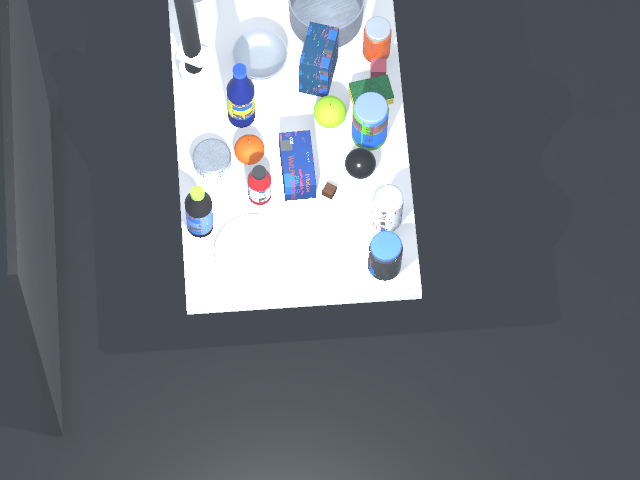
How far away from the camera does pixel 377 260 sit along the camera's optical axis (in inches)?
205.68

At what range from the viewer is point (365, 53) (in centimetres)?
549.5

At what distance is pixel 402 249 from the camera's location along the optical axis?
5236 mm

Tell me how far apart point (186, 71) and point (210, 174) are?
25.3 centimetres

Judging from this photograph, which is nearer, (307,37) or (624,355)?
(307,37)

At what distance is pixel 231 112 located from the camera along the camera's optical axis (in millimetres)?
5400

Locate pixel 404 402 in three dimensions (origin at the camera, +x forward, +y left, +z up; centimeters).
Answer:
(603.5, -20.7, -39.9)

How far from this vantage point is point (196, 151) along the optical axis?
212.31 inches

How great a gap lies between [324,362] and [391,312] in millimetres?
213

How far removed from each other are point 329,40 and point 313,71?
0.250 ft

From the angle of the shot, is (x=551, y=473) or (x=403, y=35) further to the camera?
(x=403, y=35)

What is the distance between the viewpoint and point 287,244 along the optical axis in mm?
5334

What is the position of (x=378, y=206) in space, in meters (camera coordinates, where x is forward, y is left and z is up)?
(5.254, -0.125, 0.072)

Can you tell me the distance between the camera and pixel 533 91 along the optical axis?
6361 millimetres

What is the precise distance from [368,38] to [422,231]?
0.90 m

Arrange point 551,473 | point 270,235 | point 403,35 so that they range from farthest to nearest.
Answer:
point 403,35 → point 551,473 → point 270,235

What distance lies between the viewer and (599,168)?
6.28 m
